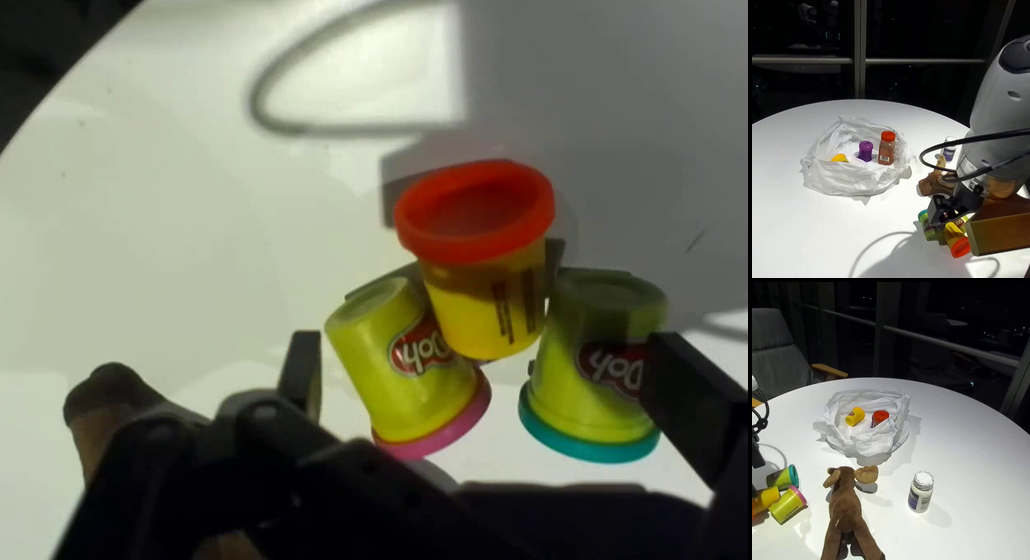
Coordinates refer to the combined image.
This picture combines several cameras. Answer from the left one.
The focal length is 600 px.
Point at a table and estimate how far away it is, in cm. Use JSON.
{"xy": [171, 240], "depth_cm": 24.9}
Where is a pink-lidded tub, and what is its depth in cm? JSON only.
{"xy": [389, 379], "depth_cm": 21.7}
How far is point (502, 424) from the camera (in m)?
0.27
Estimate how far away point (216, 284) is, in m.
0.26
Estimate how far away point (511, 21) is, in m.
0.19
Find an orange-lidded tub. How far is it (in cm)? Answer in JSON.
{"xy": [486, 299], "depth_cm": 19.1}
